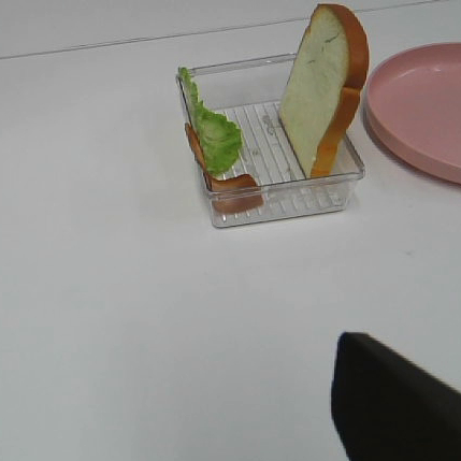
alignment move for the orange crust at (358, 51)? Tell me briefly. Roughly 0.162 metres right and 0.058 metres up.
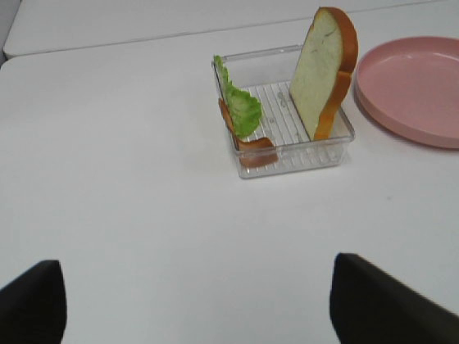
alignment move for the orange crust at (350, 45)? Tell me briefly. Roughly 0.162 metres right and 0.052 metres up.
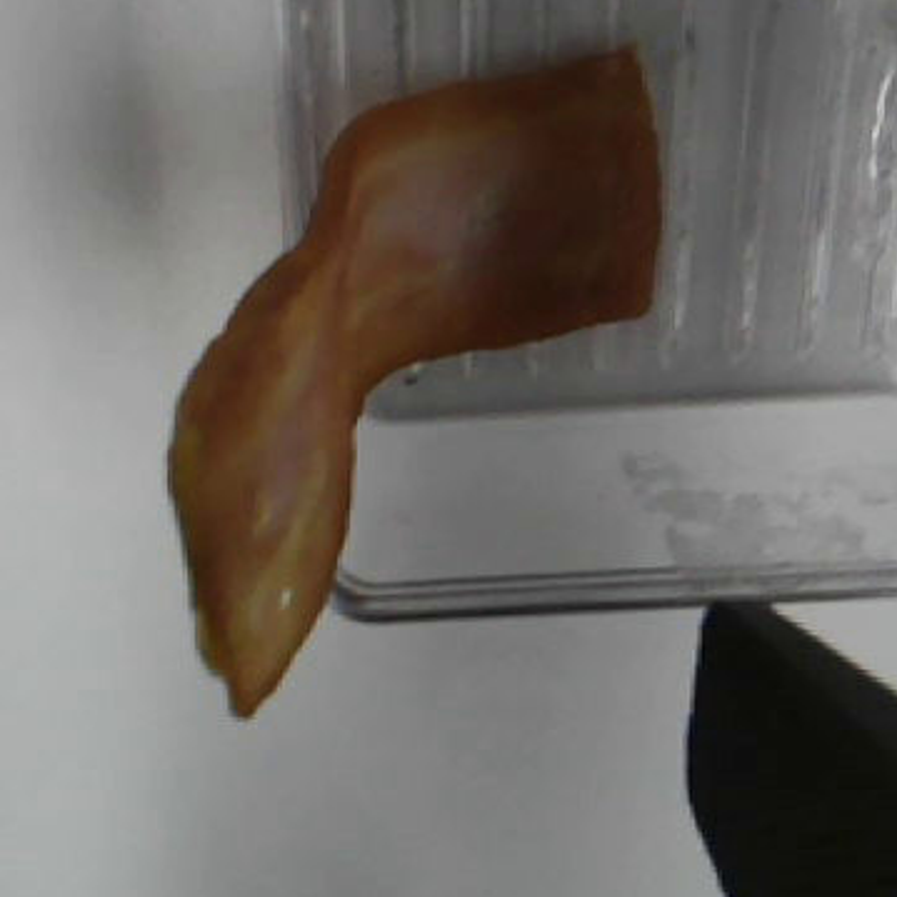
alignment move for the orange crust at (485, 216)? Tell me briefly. Roughly 0.028 metres right and 0.027 metres up.
